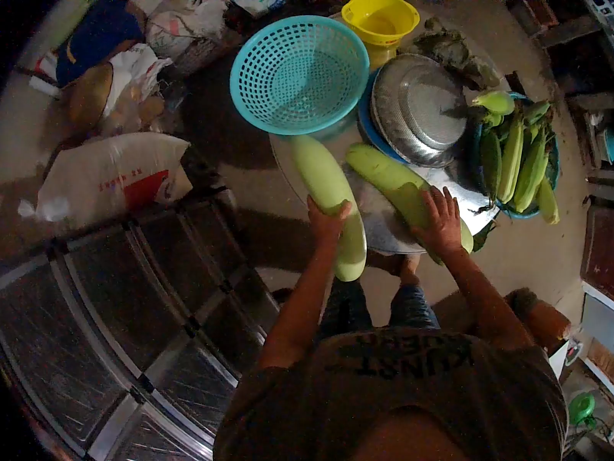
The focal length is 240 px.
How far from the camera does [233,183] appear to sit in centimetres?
129.4

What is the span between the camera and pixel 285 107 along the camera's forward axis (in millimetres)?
575

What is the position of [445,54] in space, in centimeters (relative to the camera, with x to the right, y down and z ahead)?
(36.0, -49.2, 43.0)

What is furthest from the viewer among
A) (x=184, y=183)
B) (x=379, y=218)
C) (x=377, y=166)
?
(x=184, y=183)

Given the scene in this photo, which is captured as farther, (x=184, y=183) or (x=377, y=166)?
(x=184, y=183)

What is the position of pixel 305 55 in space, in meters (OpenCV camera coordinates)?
(-0.020, -0.483, 0.528)

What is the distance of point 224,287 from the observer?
2.856 feet

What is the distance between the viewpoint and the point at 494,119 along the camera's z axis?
1.224 feet

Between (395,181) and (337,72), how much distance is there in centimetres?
33.4

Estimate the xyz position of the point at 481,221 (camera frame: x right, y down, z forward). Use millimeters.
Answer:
(523, -29, 573)

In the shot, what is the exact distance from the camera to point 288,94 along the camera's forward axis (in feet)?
1.848

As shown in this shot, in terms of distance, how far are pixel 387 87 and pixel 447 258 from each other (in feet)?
1.253

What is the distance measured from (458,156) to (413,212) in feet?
0.720

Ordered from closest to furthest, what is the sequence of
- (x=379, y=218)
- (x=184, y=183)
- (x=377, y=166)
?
(x=377, y=166) → (x=379, y=218) → (x=184, y=183)

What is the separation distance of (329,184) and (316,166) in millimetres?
50

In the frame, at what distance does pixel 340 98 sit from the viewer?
0.538m

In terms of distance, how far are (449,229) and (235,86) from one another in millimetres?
605

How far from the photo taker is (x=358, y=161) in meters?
0.514

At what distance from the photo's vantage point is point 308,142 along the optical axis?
0.508 m

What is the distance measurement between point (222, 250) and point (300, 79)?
750mm

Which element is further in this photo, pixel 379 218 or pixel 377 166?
pixel 379 218

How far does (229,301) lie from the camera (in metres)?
0.844
